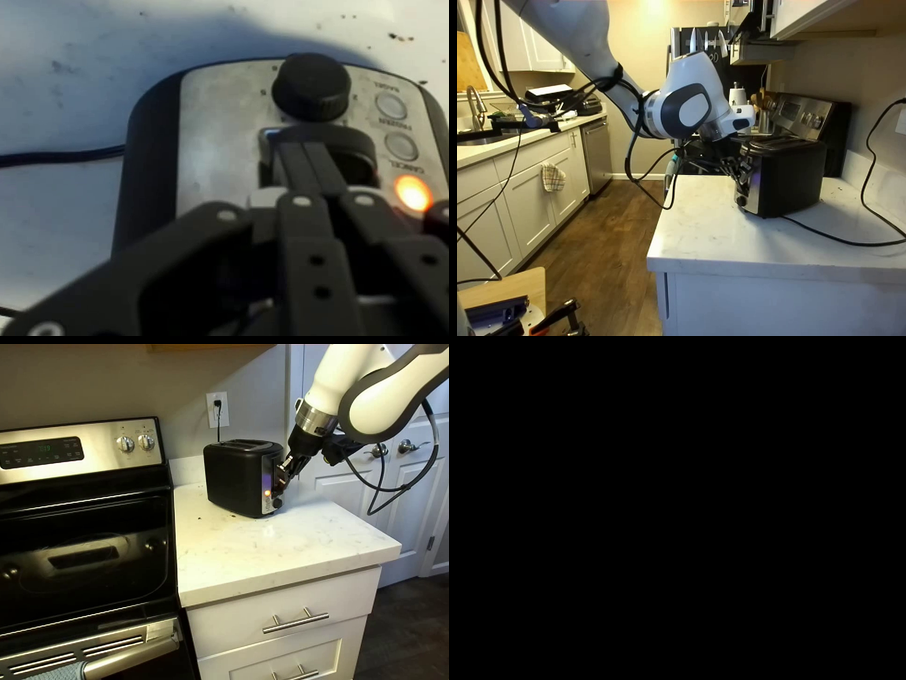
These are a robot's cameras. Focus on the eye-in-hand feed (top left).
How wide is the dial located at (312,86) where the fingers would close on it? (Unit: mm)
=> approx. 28mm
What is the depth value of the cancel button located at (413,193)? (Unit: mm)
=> approx. 184mm
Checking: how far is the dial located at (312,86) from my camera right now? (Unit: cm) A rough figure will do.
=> approx. 19cm
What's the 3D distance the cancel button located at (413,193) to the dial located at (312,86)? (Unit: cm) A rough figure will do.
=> approx. 5cm
